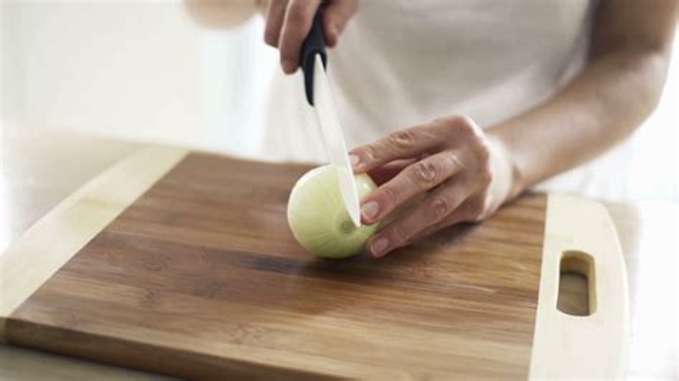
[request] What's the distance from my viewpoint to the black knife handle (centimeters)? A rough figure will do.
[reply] 114 centimeters
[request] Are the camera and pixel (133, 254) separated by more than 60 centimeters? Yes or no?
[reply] yes
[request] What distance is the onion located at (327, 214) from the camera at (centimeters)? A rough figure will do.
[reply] 108 centimeters
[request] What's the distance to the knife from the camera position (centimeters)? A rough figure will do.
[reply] 109 centimeters
